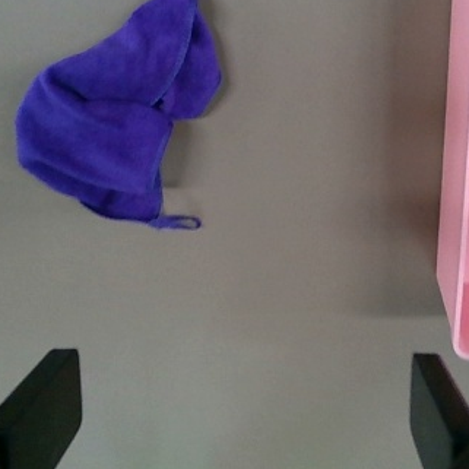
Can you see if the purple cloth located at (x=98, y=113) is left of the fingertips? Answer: Yes.
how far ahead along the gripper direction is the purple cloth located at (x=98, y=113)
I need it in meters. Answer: 0.281
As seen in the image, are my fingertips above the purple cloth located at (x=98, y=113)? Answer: No.
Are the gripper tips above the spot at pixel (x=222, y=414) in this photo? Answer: Yes.
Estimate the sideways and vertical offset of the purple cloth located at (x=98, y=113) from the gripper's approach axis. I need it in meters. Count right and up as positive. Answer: [-0.132, 0.063]
